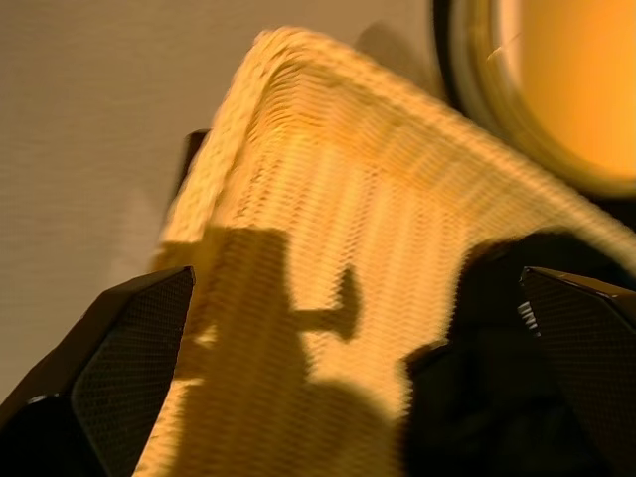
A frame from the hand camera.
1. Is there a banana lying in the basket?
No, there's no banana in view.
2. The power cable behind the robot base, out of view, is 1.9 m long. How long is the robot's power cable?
1.9 m
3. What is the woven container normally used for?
It's normally used for holding or storing household items such as laundry.
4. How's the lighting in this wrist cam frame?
Dim and warm, with strong shadows
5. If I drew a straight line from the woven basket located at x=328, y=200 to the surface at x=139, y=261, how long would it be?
129 mm
